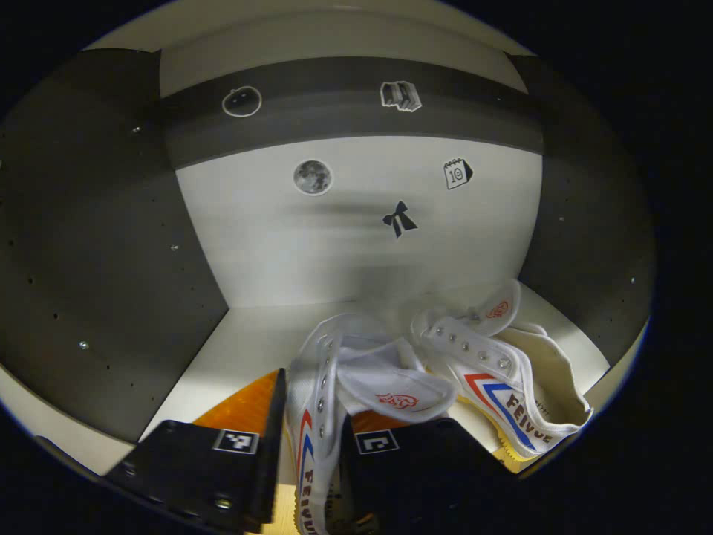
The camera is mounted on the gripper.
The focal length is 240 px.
1. Could you figure out which of the shelf at (240,349) and the surface at (422,258) is farther away? Reply in plain English.
Measured from the camera, the farther of the shelf at (240,349) and the surface at (422,258) is the surface at (422,258).
2. Verify: the surface at (226,137) has smaller depth from the camera than the surface at (428,244).
yes
3. Camera-to-surface at (316,246) range? Reply in plain English.
The surface at (316,246) lies at roughly 28.0cm from the camera.
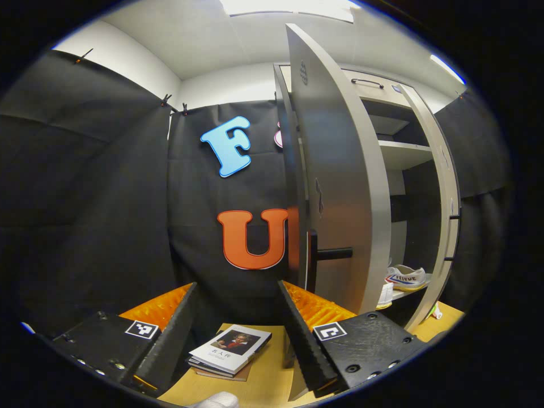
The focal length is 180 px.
4. Could you figure out which of the surface at (267,314) and the surface at (345,318) is farther away? Reply in plain English.
Measured from the camera, the farther of the surface at (267,314) and the surface at (345,318) is the surface at (267,314).
5. Verify: the surface at (274,264) has smaller depth from the camera than the surface at (127,232).
no
6. Camera-to-surface at (233,123) range? Reply in plain English.
The surface at (233,123) lies at roughly 86.7cm from the camera.
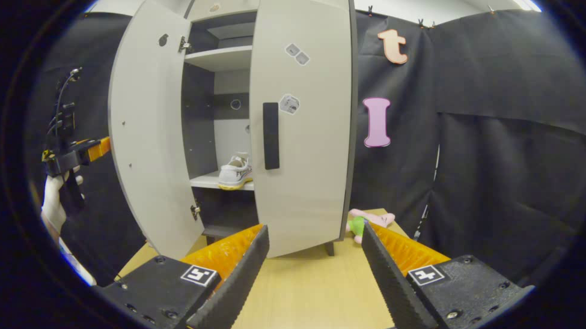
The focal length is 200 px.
7. Could you figure out which of the sneaker at (235,172) and the surface at (457,155) is farther away? Reply in plain English.
Measured from the camera, the farther of the sneaker at (235,172) and the surface at (457,155) is the surface at (457,155).
8. Verify: the surface at (167,128) has smaller depth from the camera than the surface at (408,193).
yes
9. Camera-to-surface at (293,12) range? Reply in plain English.
The surface at (293,12) lies at roughly 33.1cm from the camera.
